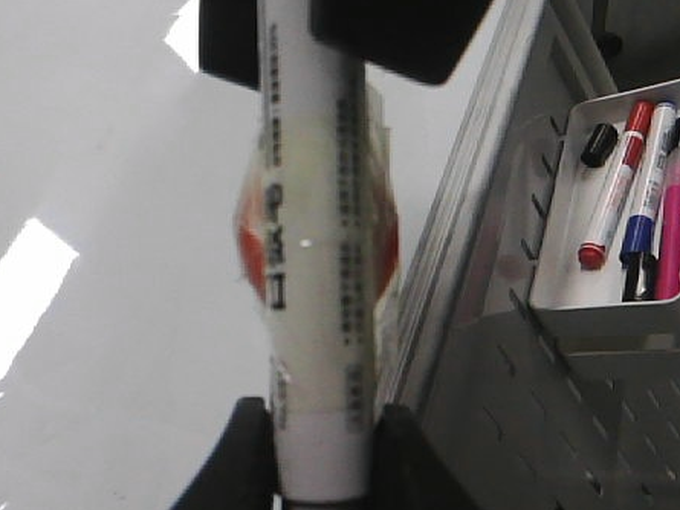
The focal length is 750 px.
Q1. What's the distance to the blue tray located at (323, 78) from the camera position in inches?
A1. No blue tray in this image

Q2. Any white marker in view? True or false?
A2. True

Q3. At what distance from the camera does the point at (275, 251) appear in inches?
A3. 4.3

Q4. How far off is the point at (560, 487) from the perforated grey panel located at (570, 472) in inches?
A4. 0.8

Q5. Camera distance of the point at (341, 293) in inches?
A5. 4.2

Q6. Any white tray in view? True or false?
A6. True

